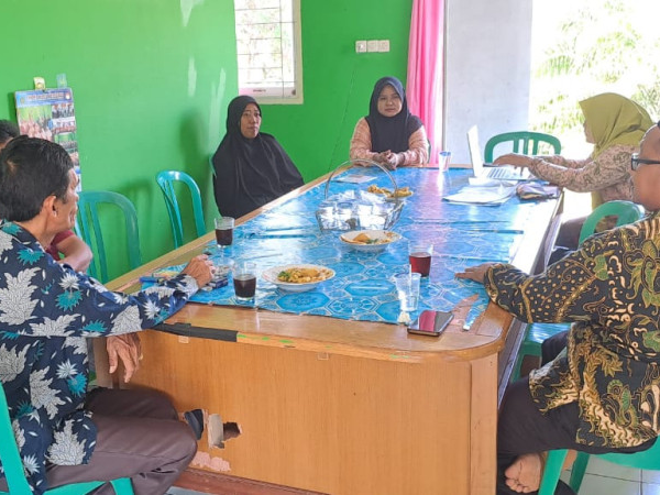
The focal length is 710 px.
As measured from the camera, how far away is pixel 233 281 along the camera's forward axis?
6.12 feet

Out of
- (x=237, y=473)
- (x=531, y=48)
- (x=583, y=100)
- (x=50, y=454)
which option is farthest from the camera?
(x=531, y=48)

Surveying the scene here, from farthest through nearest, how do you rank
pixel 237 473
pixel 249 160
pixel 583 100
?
1. pixel 249 160
2. pixel 583 100
3. pixel 237 473

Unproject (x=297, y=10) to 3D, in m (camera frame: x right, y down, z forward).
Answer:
(-0.25, -1.81, 5.40)

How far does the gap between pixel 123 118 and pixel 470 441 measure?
8.06ft

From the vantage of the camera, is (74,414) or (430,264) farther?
(430,264)

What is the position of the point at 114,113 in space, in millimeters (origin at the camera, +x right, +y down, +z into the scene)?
(-1036, -644, 3345)

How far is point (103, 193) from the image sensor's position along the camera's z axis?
2.88 m

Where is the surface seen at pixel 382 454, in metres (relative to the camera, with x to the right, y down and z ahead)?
(0.13, 0.52, 1.78)

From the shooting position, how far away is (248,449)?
1898 millimetres

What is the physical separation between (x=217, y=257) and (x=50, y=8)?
4.66ft

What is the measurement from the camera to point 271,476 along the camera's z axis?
191 centimetres

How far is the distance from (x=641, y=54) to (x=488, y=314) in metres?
4.55

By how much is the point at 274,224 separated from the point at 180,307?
0.96 metres

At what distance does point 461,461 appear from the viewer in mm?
1711

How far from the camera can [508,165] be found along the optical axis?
3.71 metres

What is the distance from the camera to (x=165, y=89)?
3774mm

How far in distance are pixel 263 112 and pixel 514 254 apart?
3.75 meters

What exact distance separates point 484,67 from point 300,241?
10.7 feet

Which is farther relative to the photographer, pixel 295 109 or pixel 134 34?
pixel 295 109

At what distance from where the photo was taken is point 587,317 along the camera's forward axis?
1.64m

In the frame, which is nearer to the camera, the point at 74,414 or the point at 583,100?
the point at 74,414

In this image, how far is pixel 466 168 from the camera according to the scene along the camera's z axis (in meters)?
3.87
